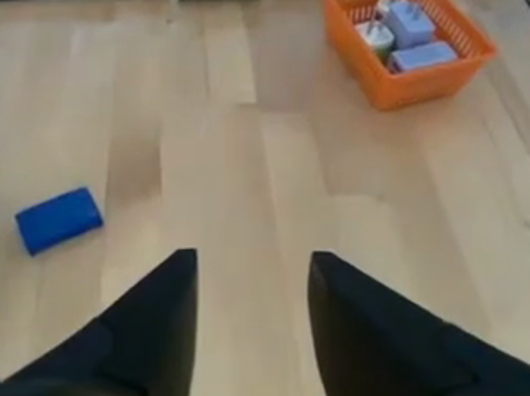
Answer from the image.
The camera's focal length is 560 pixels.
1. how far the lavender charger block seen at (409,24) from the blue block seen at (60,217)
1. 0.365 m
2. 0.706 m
1.
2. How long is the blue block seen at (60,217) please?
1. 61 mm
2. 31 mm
1.
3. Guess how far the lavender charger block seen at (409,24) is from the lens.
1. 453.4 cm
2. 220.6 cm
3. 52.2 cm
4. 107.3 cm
3.
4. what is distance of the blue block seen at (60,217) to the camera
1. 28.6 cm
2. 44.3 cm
2.
